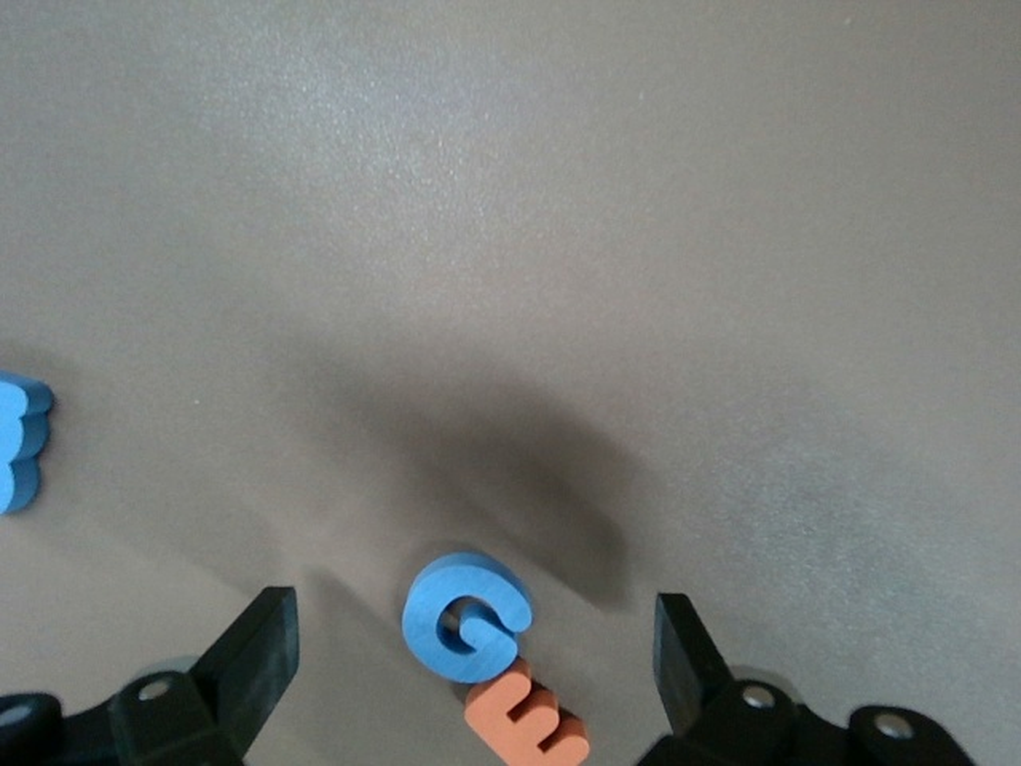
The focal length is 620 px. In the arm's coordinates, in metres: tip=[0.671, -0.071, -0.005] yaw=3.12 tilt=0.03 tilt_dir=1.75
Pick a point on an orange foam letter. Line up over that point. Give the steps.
Orange foam letter: at (516, 714)
Going straight down, the gripper lands at: (476, 623)
Error right in the picture ≈ 0.010 m
Error up in the picture ≈ -0.025 m
Picture right, in the arm's axes = (cos(yaw), sin(yaw)) = (cos(3.12), sin(3.12)) = (-1.000, 0.022)
Picture up, in the arm's axes = (-sin(yaw), cos(yaw)) = (-0.022, -1.000)
Move = error right × picture right + error up × picture up = 0.010 × (-1.000, 0.022) + (-0.025) × (-0.022, -1.000) = (-0.009, 0.025) m
New position = tip + move = (0.671, -0.071) + (-0.009, 0.025) = (0.662, -0.046) m
Length of the move = √((-0.009)² + 0.025²) = 0.027 m
Lined up to begin with (within 0.02 m)? 0.027 ≥ 0.02, so no
